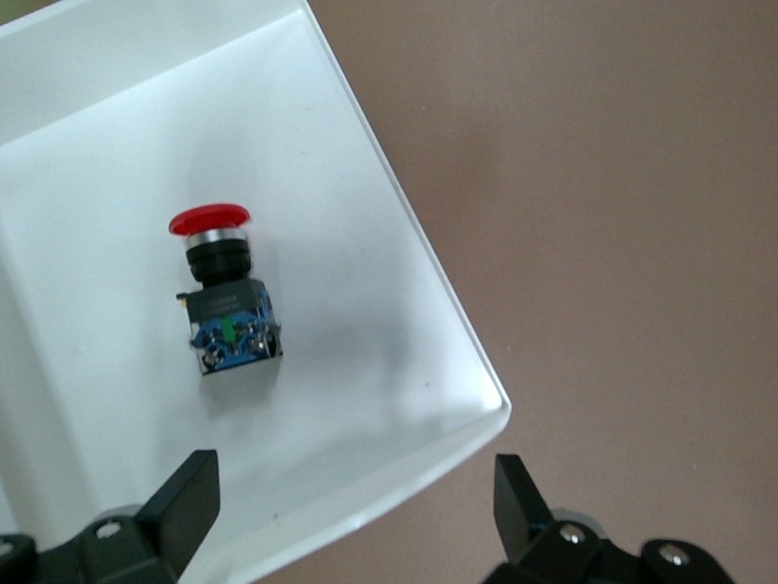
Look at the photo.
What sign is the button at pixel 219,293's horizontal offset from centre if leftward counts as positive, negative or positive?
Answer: positive
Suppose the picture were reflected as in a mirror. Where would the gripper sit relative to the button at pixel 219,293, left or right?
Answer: left
